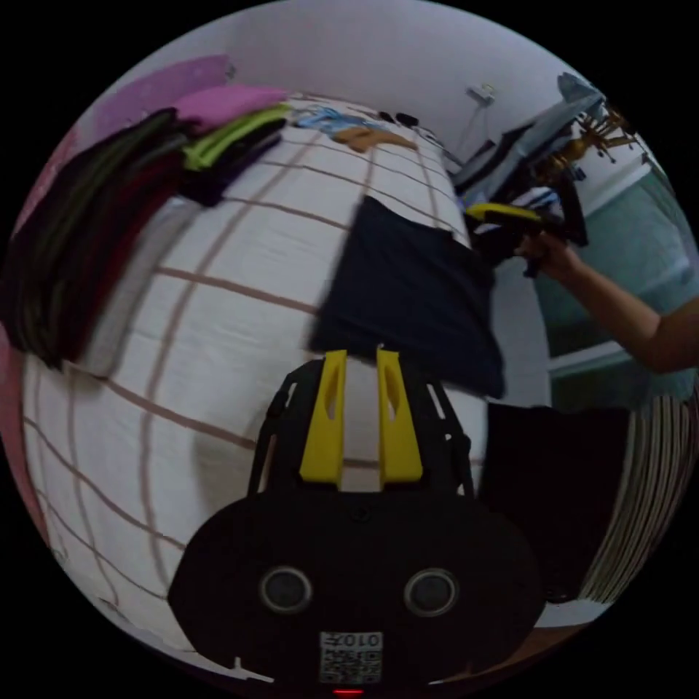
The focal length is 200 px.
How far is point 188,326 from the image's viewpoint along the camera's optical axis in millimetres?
200

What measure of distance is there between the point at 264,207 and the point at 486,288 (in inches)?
17.80

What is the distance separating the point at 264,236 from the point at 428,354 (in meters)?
0.30

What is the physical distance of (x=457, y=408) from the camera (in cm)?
30.4

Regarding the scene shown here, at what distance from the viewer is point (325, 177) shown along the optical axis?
34.0cm

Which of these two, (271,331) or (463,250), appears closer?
(271,331)

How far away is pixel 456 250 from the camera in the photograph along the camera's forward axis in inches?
14.28

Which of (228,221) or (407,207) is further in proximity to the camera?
(407,207)

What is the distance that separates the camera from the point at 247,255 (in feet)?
0.80

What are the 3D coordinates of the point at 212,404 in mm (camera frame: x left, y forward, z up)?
(156, 191, -53)

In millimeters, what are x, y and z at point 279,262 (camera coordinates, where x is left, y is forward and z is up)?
(104, 256, 130)

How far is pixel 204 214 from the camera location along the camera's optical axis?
0.24m

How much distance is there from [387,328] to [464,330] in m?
0.15

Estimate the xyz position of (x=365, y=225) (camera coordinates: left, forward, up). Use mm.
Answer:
(-18, 316, 229)

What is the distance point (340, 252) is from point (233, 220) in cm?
18.8

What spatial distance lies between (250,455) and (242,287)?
0.20m

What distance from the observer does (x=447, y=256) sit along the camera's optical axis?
1.145 feet

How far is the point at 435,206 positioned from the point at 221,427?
25.18 inches

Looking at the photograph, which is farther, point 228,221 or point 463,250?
point 463,250

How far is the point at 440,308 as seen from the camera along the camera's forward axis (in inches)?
12.15

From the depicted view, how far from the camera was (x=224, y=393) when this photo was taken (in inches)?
7.79
